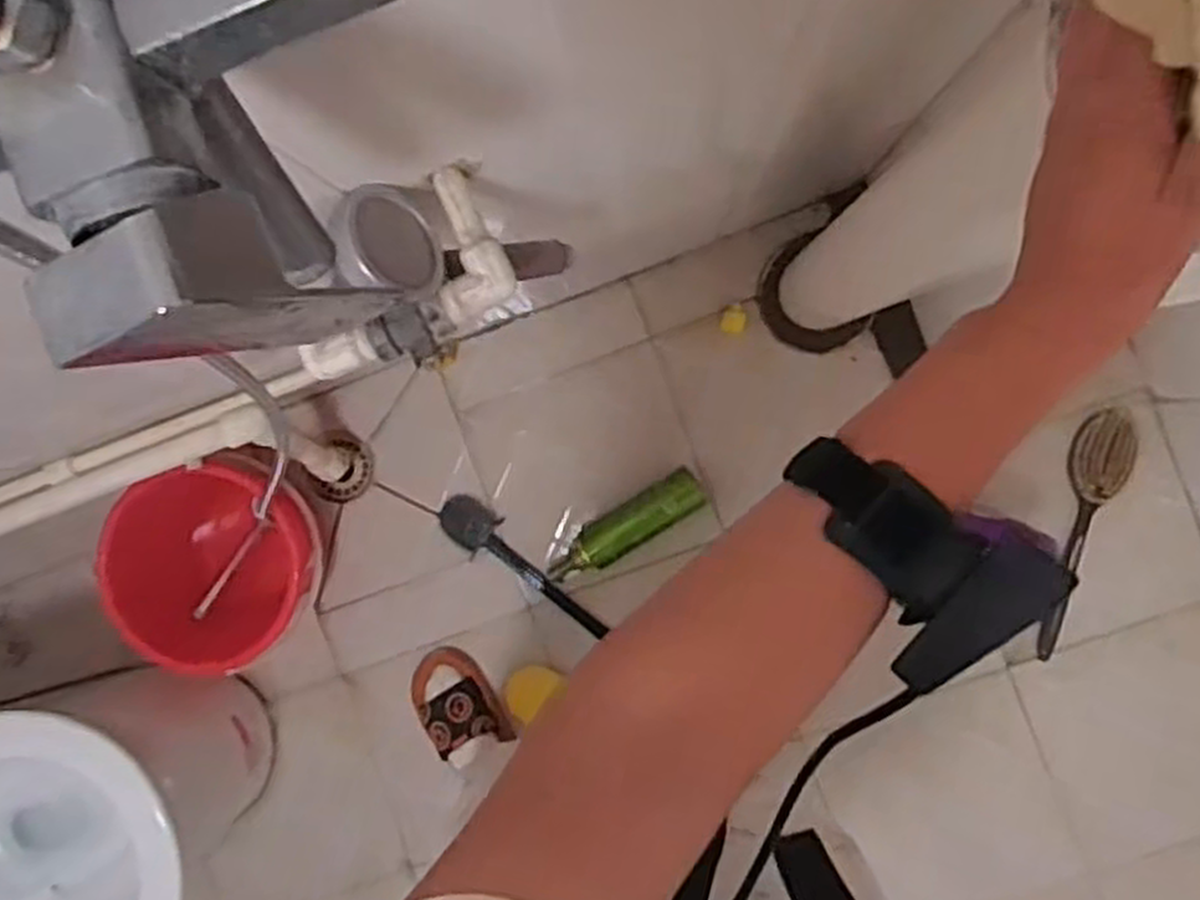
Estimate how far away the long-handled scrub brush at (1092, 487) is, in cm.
131.7
